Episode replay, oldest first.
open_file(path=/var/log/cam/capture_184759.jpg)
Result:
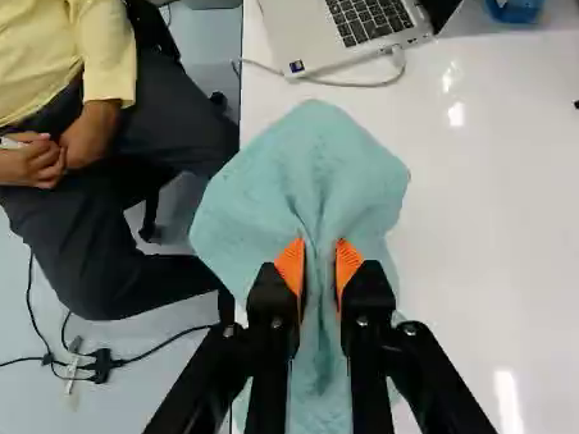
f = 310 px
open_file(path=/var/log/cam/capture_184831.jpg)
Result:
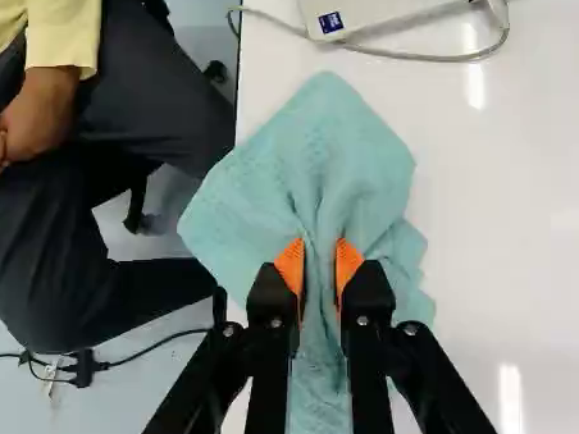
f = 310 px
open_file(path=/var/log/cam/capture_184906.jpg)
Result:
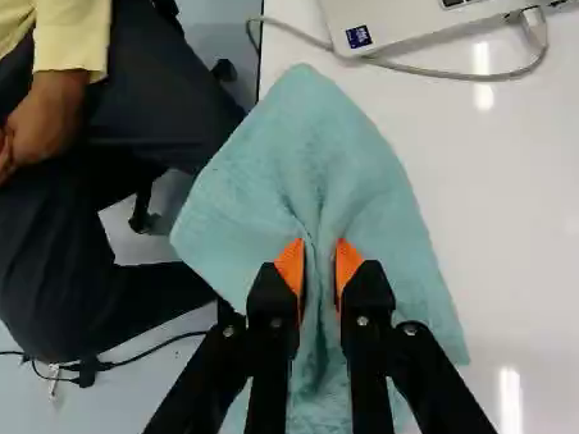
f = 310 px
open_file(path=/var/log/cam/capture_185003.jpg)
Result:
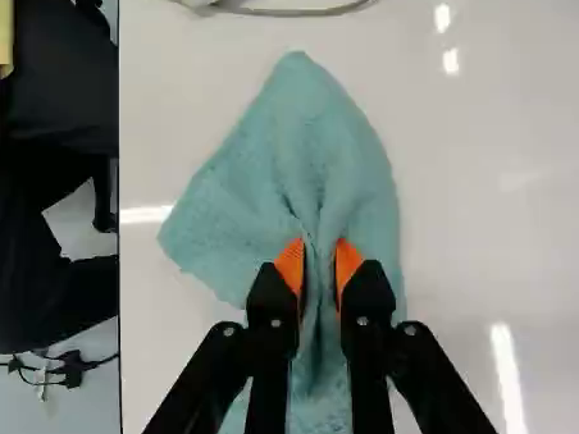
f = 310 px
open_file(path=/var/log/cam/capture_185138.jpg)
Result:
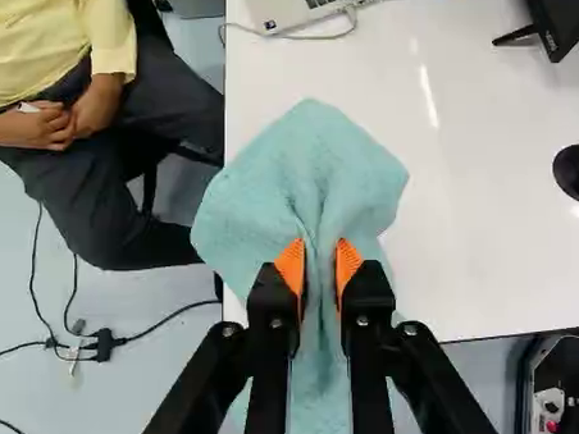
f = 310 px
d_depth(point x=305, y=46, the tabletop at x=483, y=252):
5.4 inches.
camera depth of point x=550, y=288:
13.4 inches.
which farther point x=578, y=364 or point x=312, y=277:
Point x=578, y=364.
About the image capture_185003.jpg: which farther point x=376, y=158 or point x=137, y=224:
Point x=137, y=224.
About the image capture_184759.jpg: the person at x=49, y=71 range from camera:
23.8 inches.
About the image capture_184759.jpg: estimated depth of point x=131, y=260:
26.3 inches.
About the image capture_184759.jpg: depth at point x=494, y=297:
12.6 inches.
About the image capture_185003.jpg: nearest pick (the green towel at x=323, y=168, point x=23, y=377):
The green towel at x=323, y=168.
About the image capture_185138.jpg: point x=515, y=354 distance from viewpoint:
38.4 inches.
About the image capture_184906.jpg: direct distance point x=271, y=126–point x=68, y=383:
48.6 inches.
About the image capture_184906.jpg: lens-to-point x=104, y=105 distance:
18.1 inches.
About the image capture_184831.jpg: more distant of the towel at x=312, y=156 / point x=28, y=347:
Point x=28, y=347.
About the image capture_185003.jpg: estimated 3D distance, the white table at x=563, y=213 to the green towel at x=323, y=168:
7.0 inches.
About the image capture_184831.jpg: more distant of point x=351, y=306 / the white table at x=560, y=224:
The white table at x=560, y=224.
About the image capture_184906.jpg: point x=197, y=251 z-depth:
8.3 inches.
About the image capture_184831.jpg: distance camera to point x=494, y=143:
8.9 inches.
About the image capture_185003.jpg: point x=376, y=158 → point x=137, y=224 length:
7.3 inches.
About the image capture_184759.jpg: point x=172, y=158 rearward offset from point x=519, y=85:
11.1 inches.
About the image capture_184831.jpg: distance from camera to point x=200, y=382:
4.3 inches.
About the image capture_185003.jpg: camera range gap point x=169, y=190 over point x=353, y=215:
2.3 inches.
